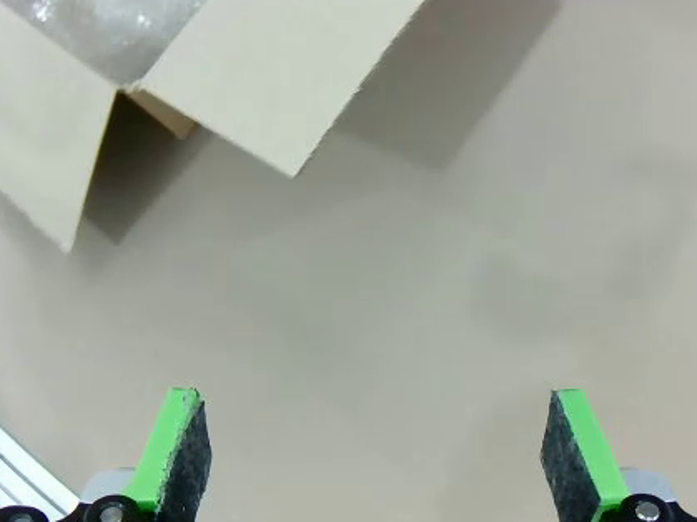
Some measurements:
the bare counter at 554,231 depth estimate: 38.6 centimetres.
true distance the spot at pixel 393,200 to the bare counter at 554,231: 11.0 centimetres.
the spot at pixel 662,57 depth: 39.1 centimetres.
